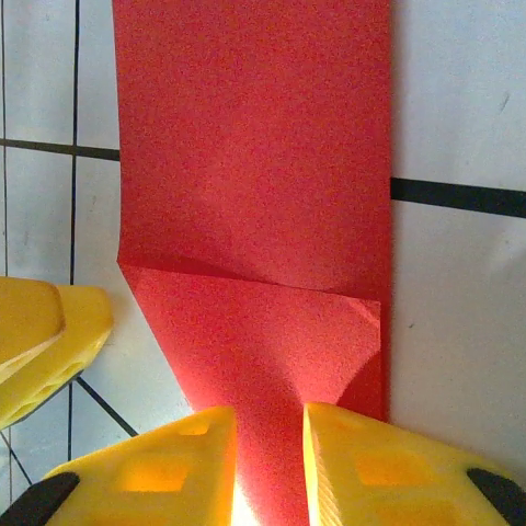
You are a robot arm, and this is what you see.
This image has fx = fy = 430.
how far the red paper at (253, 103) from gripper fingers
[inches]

~2.9in

